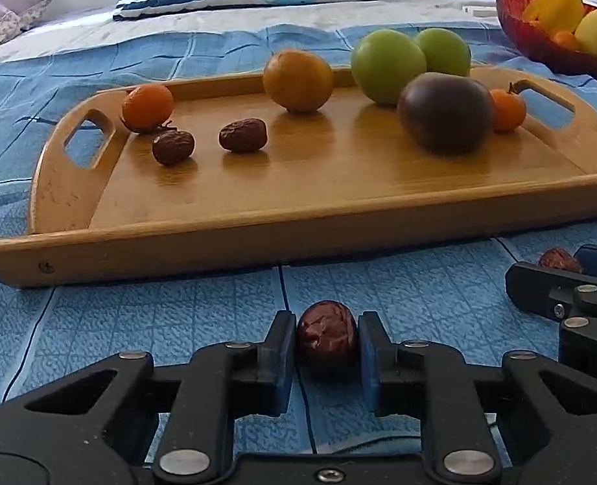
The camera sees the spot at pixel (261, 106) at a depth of 385 millimeters.
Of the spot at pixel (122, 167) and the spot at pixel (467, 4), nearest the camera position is the spot at pixel (122, 167).
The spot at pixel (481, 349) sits 168 millimeters from the camera.
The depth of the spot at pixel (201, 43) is 604 millimeters.
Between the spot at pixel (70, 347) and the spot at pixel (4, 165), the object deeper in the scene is the spot at pixel (4, 165).
